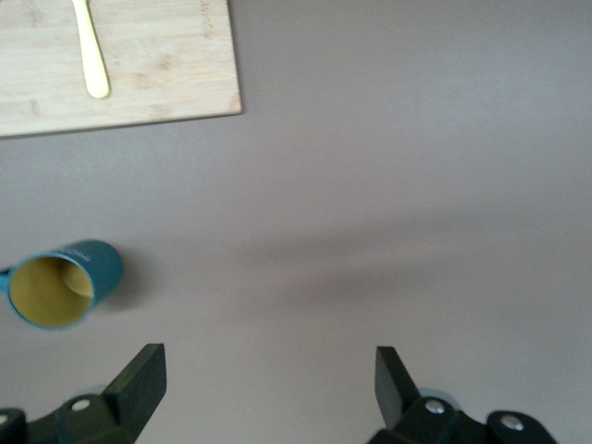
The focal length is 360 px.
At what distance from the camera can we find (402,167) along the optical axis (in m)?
0.493

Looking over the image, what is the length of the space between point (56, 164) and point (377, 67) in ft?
1.392

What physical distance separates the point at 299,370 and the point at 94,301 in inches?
11.27

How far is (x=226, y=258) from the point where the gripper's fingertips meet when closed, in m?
0.326

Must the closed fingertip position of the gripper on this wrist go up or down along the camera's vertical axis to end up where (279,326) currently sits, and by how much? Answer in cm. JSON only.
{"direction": "down", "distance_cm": 8.4}

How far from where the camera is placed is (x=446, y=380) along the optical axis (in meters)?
0.547

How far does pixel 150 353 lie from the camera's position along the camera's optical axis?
5.38 inches

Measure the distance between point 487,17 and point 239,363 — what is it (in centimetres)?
58.5

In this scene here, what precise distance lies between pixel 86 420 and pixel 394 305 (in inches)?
18.49

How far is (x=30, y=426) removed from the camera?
0.103 m

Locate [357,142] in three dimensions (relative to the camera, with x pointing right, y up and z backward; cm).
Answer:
(7.9, 10.8, -48.0)

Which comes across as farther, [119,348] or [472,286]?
[472,286]

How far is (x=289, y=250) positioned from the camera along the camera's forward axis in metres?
0.488

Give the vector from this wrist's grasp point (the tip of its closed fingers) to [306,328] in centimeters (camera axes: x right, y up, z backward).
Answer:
(2.2, -8.9, -34.3)

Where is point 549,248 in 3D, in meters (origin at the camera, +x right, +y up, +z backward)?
(0.382, -0.038, -0.539)

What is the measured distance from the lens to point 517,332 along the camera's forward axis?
55.1 cm

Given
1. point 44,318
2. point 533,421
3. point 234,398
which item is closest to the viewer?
point 533,421

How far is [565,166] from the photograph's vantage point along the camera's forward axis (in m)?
0.524

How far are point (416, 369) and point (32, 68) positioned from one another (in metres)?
0.638

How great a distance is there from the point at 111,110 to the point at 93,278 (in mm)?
198

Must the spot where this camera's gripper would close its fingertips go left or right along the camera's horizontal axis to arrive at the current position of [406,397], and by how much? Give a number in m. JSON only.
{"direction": "right", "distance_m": 0.045}

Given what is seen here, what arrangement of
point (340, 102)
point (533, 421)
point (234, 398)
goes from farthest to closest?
point (234, 398) > point (340, 102) > point (533, 421)

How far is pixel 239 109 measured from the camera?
0.438 metres

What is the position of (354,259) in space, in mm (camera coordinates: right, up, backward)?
(79, -50, -502)

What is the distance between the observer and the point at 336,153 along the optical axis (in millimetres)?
478

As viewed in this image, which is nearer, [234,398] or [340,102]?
[340,102]
